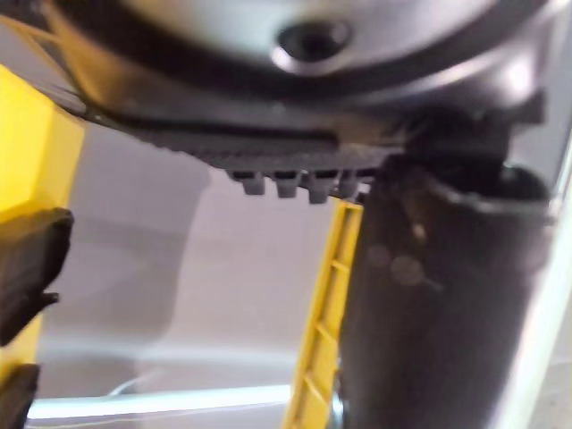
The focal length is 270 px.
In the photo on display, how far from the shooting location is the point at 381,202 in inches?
2.63

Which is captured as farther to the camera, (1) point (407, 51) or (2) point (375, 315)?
(2) point (375, 315)

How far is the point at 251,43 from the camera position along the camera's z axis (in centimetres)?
4.4

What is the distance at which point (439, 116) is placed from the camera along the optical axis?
2.01 inches

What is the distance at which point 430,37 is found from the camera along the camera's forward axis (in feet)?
0.14

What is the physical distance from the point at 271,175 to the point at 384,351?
0.06 m

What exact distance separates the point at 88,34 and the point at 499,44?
6.8 cm

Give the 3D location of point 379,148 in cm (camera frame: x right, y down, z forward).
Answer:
(1.7, -1.7, 5.6)

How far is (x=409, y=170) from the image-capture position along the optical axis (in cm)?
5.8

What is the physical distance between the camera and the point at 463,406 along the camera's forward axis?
0.06m

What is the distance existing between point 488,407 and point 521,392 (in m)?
0.01

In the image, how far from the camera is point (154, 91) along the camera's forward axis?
0.163ft

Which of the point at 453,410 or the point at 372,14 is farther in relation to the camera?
the point at 453,410

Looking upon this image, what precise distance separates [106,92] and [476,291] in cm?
7.8

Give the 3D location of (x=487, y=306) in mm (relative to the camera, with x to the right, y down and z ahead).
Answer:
(36, 15, 50)

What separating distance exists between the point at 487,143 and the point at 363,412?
84 mm

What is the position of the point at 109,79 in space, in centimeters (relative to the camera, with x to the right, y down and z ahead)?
(-3.4, -2.7, 4.8)

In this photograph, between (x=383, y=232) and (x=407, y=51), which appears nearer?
(x=407, y=51)

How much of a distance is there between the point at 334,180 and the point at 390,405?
6.5cm

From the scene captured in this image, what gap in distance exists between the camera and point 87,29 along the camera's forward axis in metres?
0.04

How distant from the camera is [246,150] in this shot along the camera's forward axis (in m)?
0.06
